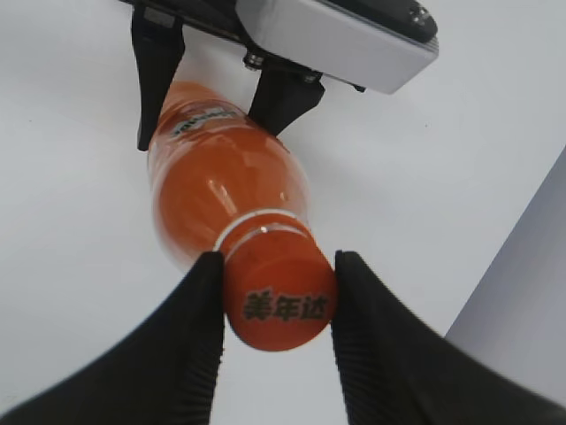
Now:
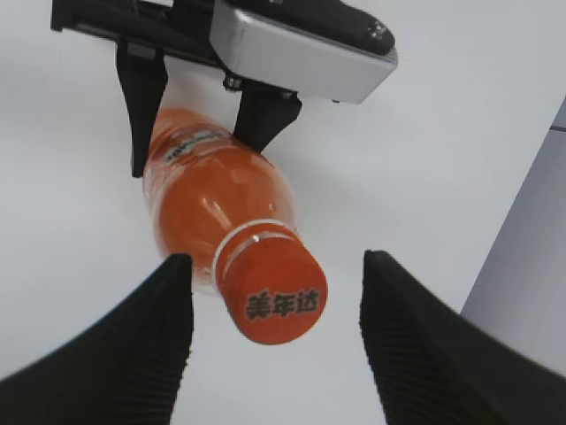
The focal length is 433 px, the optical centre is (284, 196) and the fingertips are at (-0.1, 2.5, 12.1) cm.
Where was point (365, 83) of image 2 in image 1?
[401, 72]
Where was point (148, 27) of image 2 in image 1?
out of view
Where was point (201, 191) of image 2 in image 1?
[208, 171]
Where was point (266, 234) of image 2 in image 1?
[276, 226]
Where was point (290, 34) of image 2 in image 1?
[327, 9]
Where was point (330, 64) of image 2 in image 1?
[367, 47]
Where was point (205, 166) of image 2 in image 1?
[215, 144]
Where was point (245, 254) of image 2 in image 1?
[250, 245]
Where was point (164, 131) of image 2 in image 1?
[175, 104]
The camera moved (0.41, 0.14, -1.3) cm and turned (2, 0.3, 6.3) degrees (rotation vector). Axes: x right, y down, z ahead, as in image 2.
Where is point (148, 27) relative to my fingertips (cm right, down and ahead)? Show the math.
Same point in image 1: out of view, so can't triangulate
Estimated depth: about 20.4 cm
Right of the camera = (x - centre x) * depth / focal length = (148 - 284) * 20.4 / 433 = -6.4 cm
Down from the camera = (y - centre y) * depth / focal length = (27 - 196) * 20.4 / 433 = -8.0 cm
From the fingertips = (right, down, depth) - fingertips = (-6.4, -8.0, 20.4) - (-0.1, 2.5, 12.1) = (-6.3, -10.5, 8.3) cm
Between the fingers? no
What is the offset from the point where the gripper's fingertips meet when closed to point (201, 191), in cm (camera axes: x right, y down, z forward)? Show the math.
Same point in image 1: (208, 171)
Lens distortion: small
With the camera's turn undone = (208, 171) rotated by (-2, -0.3, -6.3) degrees = (204, 195)
Parallax in y = 195 - 191 = 4 px, too small to triangulate
Estimated depth: about 15.3 cm
Right of the camera = (x - centre x) * depth / focal length = (201 - 284) * 15.3 / 433 = -2.9 cm
Down from the camera = (y - centre y) * depth / focal length = (191 - 196) * 15.3 / 433 = -0.2 cm
From the fingertips = (right, down, depth) - fingertips = (-2.9, -0.2, 15.3) - (-0.1, 2.5, 12.1) = (-2.8, -2.7, 3.2) cm
Between the fingers? no
